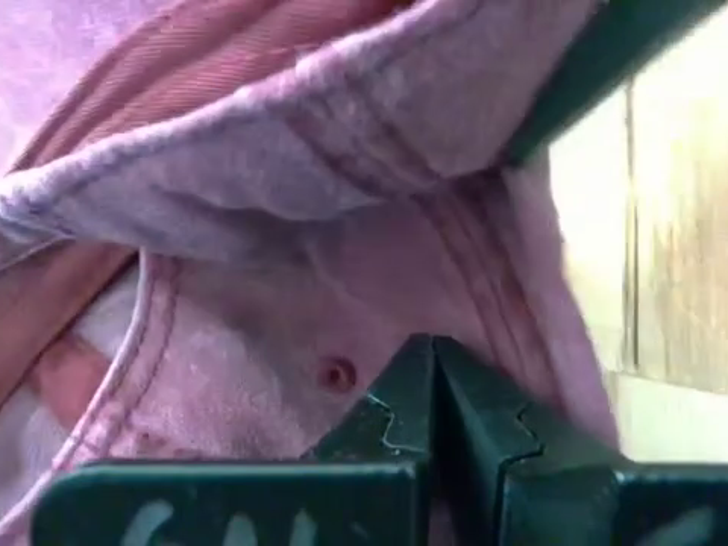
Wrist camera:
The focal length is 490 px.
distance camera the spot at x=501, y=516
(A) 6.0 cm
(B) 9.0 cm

(A) 6.0 cm

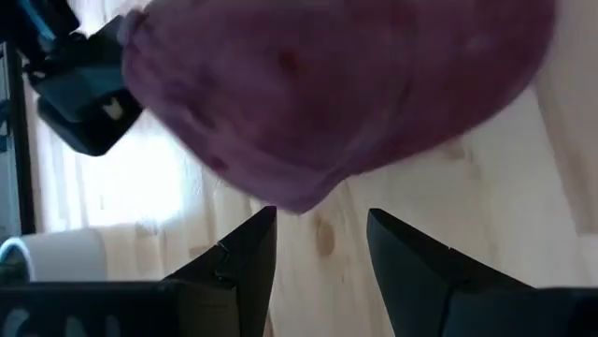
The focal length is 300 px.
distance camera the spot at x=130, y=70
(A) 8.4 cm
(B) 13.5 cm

(B) 13.5 cm

